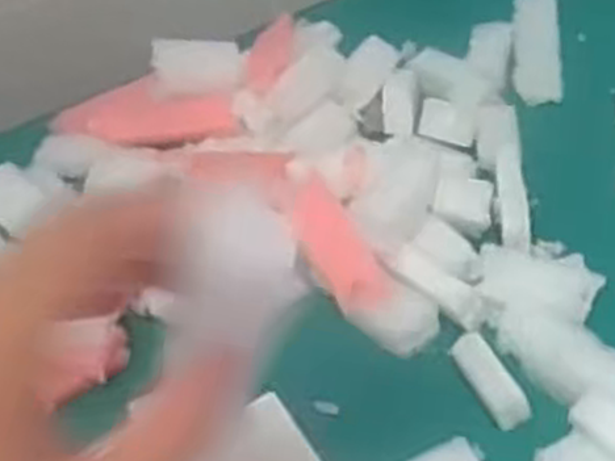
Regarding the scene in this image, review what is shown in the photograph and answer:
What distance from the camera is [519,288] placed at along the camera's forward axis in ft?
1.676

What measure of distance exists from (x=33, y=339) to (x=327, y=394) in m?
0.265

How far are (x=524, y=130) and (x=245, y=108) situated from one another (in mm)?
160

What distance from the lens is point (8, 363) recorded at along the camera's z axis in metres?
0.262

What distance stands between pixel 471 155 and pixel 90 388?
35.0 centimetres

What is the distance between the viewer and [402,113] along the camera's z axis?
0.600m

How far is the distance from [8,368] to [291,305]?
0.922 feet

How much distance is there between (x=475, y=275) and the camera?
1.684 ft

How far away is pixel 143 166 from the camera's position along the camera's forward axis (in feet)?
2.005

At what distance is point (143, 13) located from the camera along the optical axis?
2.435ft

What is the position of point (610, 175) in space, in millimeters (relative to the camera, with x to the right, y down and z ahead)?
(170, -30, 574)

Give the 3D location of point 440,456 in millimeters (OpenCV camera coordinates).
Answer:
(58, 96, 454)

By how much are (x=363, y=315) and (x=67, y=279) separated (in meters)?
0.260

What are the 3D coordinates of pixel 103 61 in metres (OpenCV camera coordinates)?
(-0.134, -0.116, 0.749)

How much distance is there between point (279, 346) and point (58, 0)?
32.6 centimetres

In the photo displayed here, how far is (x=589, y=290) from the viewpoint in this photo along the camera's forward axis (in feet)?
1.668

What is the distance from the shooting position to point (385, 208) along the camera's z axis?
52.1cm

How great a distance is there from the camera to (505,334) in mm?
502
